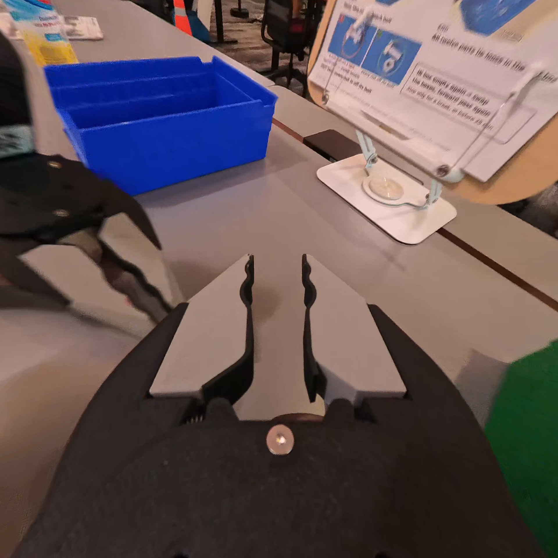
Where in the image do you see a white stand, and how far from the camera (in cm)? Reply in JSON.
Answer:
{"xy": [389, 208], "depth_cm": 40.2}

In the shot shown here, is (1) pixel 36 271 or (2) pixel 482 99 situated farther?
(2) pixel 482 99

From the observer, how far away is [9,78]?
110mm

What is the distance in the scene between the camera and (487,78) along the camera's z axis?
218 millimetres

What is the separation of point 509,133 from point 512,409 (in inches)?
9.78

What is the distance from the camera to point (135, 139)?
297mm

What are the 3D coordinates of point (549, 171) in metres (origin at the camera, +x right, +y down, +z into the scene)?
(0.239, -0.095, 0.207)

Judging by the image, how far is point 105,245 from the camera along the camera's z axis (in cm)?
16.5

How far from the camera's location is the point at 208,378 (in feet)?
0.216

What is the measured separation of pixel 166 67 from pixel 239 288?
0.536 meters

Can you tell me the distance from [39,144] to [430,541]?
633 millimetres

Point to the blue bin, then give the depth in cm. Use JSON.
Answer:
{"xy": [169, 148], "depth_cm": 33.0}

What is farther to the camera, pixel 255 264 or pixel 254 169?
pixel 254 169

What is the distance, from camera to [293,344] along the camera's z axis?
0.826ft

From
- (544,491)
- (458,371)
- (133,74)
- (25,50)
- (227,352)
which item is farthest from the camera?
(25,50)

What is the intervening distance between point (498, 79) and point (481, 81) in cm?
1.3

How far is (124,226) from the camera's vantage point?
0.572 ft

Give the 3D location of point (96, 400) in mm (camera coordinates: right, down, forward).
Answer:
(-47, 31, 60)

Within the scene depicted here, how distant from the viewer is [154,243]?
180 mm
